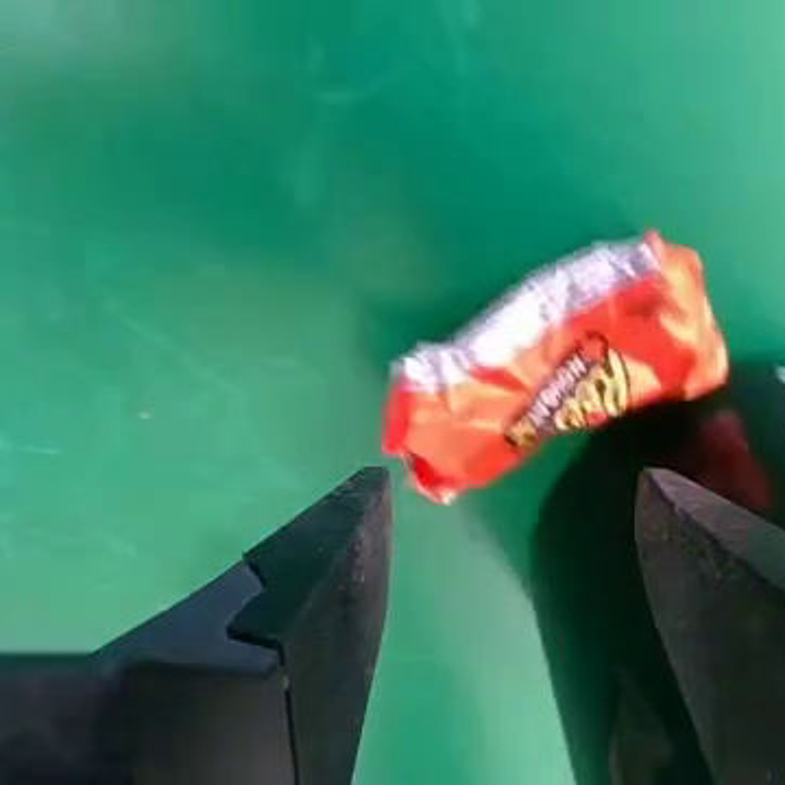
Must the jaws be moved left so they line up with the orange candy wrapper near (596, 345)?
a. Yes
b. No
b. No
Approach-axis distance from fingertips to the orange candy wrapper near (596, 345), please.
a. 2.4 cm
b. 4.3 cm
b. 4.3 cm
